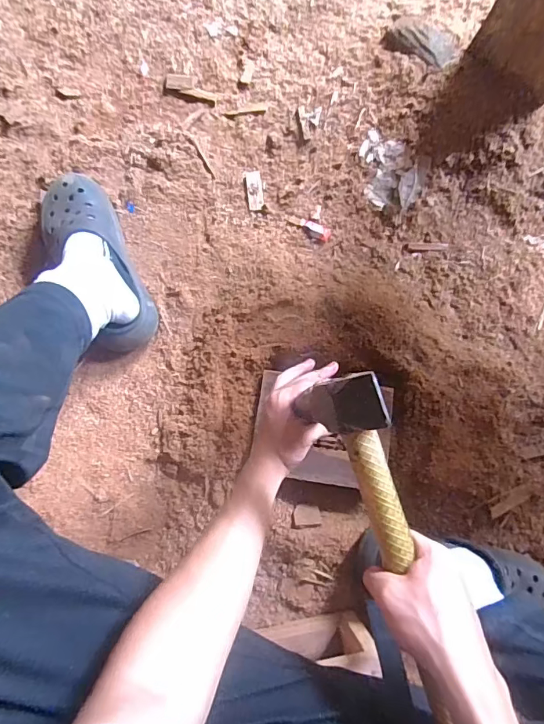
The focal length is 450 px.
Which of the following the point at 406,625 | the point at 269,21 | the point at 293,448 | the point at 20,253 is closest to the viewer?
the point at 406,625

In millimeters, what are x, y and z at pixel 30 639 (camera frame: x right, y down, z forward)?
(-158, 182, 297)

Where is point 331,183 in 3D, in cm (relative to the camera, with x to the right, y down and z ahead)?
(9.1, -27.5, 69.6)

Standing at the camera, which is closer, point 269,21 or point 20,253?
point 20,253

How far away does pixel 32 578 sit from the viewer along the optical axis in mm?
308

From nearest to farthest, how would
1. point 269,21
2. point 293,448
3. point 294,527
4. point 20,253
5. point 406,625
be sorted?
point 406,625, point 293,448, point 294,527, point 20,253, point 269,21

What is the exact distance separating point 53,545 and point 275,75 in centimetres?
74.5

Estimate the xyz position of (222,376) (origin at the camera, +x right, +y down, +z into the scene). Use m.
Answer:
(-0.069, 0.020, 0.633)

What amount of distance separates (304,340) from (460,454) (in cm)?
26.7

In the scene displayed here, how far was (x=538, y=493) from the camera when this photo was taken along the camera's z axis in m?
0.64

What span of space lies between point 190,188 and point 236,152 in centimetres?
9.7

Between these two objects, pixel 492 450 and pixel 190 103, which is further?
pixel 190 103

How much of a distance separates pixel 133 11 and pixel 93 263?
18.97 inches

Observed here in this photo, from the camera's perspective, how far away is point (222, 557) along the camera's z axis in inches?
14.51

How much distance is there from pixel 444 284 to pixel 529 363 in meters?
0.17

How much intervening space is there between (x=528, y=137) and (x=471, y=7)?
27.0cm

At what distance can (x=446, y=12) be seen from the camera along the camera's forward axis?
0.74 meters

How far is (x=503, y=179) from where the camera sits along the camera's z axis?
680 millimetres

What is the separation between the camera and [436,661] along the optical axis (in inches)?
12.22

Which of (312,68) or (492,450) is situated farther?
(312,68)

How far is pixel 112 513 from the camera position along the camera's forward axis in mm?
622

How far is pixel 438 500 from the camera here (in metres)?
0.62

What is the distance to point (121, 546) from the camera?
0.62 meters
